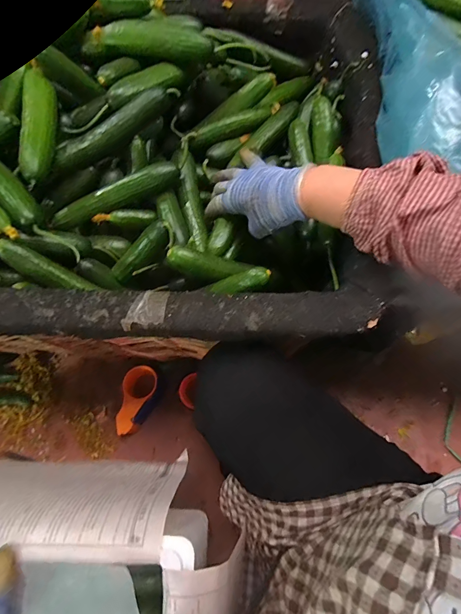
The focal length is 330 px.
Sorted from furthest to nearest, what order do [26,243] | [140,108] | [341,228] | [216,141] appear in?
[216,141], [140,108], [26,243], [341,228]

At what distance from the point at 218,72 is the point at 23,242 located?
390 mm

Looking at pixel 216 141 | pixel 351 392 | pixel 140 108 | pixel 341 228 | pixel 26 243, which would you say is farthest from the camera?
pixel 351 392

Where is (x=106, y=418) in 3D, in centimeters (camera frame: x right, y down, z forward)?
(-30.3, 27.1, 81.1)

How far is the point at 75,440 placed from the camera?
79.8 cm

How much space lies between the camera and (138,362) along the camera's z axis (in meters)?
0.83

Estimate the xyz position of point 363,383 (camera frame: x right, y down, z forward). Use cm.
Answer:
(32.5, 18.9, 81.6)

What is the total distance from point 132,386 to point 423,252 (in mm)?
653

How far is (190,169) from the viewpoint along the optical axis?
492 millimetres

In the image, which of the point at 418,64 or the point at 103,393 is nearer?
the point at 418,64

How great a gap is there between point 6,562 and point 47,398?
631 millimetres

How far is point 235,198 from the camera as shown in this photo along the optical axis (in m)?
0.40

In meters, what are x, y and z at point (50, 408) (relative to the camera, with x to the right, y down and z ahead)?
(-0.442, 0.250, 0.818)

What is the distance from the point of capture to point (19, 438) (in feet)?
2.62

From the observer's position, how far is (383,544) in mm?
216

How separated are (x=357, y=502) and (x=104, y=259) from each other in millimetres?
442

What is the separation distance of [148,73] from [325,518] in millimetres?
620

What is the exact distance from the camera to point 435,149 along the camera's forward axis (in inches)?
14.03

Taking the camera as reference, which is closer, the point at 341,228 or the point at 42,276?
the point at 341,228

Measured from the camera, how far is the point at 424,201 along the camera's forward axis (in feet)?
0.97

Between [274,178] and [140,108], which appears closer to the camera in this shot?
[274,178]

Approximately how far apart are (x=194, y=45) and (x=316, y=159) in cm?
23.3

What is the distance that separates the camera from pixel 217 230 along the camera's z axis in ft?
1.43
